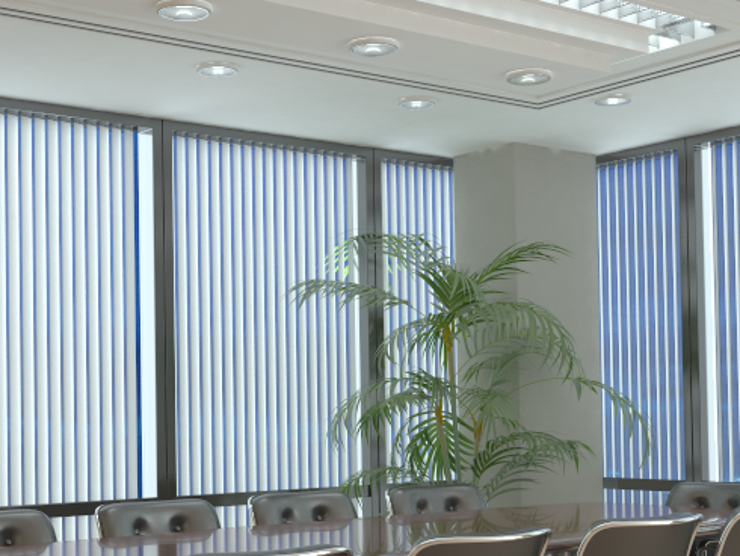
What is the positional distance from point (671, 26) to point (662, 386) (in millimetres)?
3396

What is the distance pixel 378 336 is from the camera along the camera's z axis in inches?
352

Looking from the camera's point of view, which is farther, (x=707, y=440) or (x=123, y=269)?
(x=707, y=440)

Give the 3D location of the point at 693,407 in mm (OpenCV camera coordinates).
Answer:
(2115, 848, 8715)

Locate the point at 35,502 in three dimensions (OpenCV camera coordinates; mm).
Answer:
(-1902, 1274, 7458)

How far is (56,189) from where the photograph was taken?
770 cm

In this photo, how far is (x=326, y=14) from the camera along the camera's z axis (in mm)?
5409

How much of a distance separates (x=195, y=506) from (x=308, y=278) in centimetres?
264

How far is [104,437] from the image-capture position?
7.71 meters

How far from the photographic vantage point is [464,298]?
830 centimetres

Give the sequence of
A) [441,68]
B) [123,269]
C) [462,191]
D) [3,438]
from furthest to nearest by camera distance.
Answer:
[462,191] → [123,269] → [3,438] → [441,68]

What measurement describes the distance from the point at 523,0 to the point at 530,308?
2.30 m

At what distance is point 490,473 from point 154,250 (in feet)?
9.08

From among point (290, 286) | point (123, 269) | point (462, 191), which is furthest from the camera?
point (462, 191)

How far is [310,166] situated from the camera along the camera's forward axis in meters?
8.84

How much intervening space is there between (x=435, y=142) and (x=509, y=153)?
50cm

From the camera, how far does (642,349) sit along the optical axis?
928 centimetres

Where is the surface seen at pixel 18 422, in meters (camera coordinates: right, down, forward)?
(-1.98, 0.81, 7.41)

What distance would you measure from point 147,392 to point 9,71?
2085 millimetres

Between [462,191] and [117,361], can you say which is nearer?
[117,361]

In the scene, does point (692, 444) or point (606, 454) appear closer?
point (692, 444)

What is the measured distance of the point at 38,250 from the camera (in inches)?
298

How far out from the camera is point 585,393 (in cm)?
918
